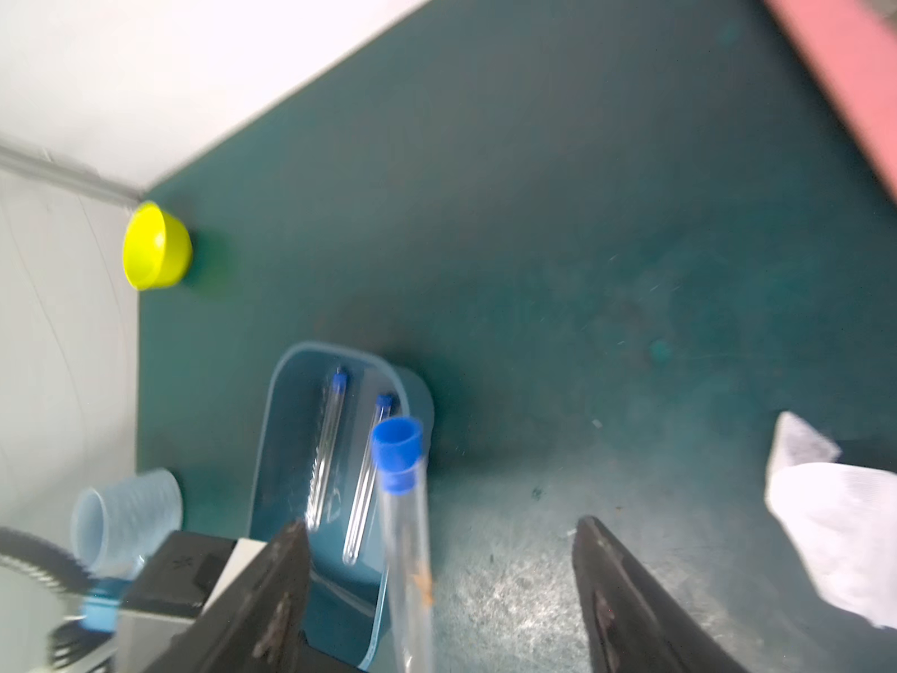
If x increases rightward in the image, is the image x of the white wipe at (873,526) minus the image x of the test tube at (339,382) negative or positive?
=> Positive
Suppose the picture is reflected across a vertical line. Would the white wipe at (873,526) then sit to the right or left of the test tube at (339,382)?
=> Left
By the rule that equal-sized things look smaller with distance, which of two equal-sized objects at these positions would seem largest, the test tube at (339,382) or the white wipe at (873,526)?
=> The white wipe
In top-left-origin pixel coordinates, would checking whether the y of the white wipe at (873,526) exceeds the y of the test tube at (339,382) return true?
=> Yes
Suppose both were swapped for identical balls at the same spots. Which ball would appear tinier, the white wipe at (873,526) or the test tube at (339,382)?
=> The test tube
